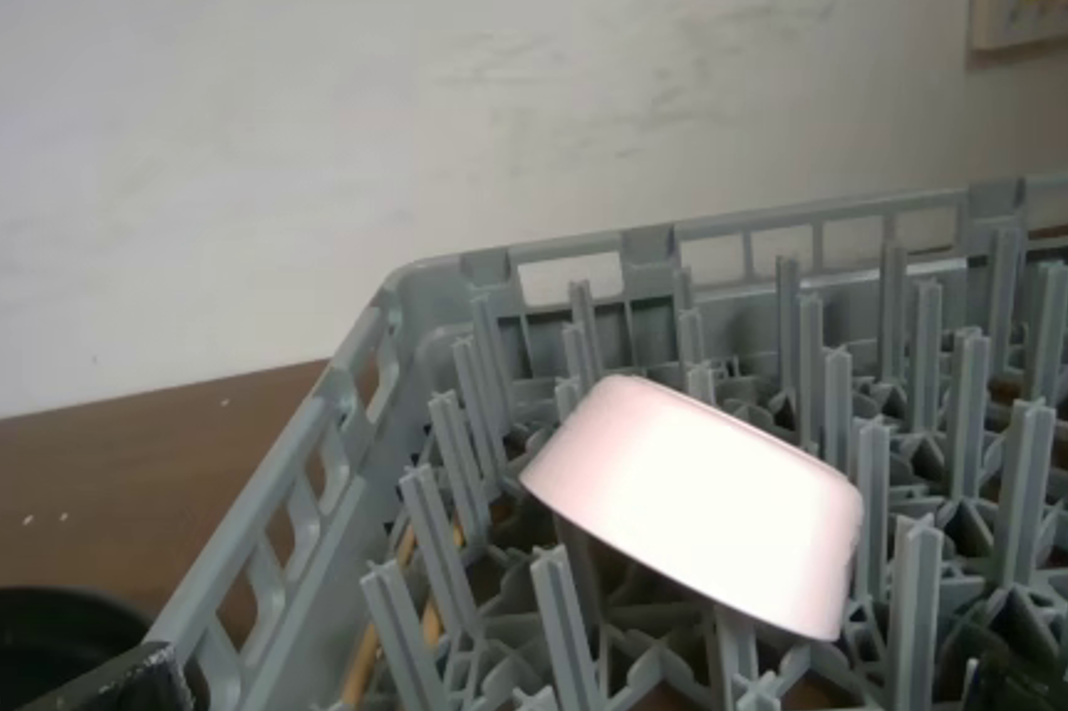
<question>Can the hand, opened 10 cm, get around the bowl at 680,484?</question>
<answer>yes</answer>
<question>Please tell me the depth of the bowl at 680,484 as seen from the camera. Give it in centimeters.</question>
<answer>approx. 24.0 cm</answer>
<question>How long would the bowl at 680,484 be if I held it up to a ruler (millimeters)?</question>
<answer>approx. 103 mm</answer>
